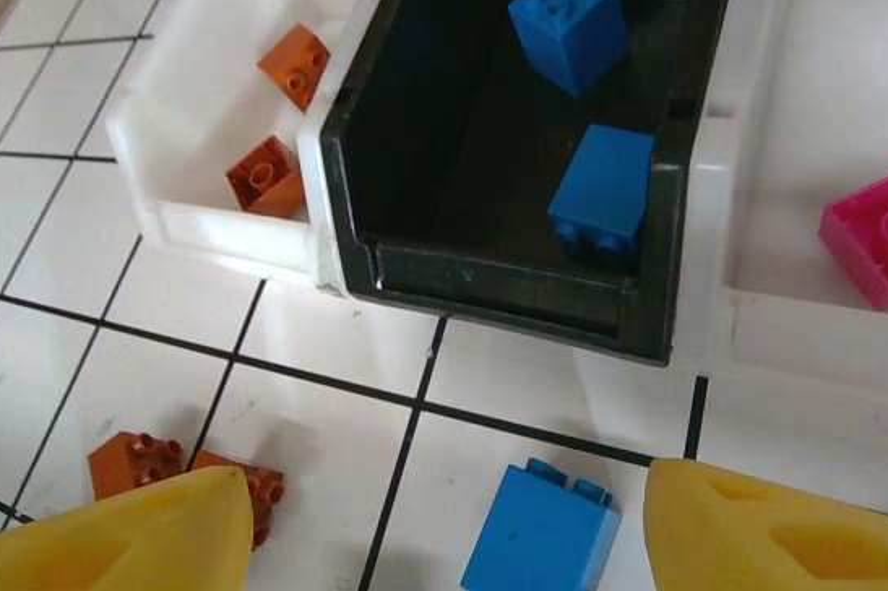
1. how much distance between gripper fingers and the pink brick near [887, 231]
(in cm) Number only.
16.9
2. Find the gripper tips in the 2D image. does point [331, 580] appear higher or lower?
lower
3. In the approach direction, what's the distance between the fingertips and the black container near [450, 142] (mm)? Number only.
206
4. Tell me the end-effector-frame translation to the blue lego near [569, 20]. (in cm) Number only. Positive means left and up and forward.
(-5.1, +4.6, +19.5)
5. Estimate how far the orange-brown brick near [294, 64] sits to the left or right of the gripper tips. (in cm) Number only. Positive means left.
+7.1
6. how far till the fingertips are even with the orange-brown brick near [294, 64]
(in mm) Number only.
263
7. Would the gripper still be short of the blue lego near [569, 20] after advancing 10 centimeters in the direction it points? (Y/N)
Y
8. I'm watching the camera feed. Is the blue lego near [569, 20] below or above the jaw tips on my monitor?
above
